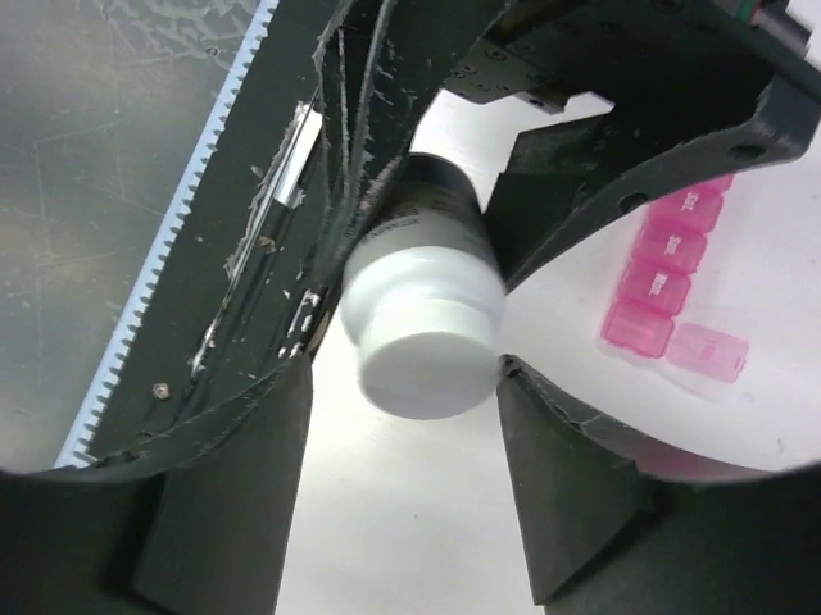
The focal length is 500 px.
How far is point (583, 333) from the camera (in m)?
0.333
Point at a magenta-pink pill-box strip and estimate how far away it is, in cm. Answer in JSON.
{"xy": [671, 242], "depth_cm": 31.1}
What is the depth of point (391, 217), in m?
0.151
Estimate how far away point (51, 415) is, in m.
0.351
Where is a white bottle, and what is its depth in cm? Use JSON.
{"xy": [423, 297], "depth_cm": 13.1}
